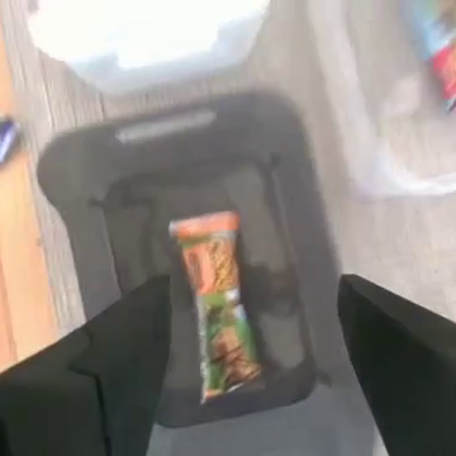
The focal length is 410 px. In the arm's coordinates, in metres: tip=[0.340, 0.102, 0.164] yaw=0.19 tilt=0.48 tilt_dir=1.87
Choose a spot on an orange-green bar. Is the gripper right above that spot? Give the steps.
Orange-green bar: pixel (217, 318)
Where the gripper would land: (240, 285)
Offset right in the picture ≈ -0.015 m
Offset up in the picture ≈ -0.021 m
Picture right, in the arm's axes = (cos(yaw), sin(yaw)) = (cos(0.19), sin(0.19)) = (0.982, 0.189)
Picture up, in the arm's axes = (-sin(yaw), cos(yaw)) = (-0.189, 0.982)
Move = offset right × picture right + offset up × picture up = -0.015 × (0.982, 0.189) + (-0.021) × (-0.189, 0.982) = (-0.011, -0.023) m
New position = tip + move = (0.340, 0.102) + (-0.011, -0.023) = (0.329, 0.079) m
Distance to move = √((-0.011)² + (-0.023)²) = 0.025 m
Lined up (within 0.02 m)? 0.025 ≥ 0.02, so no
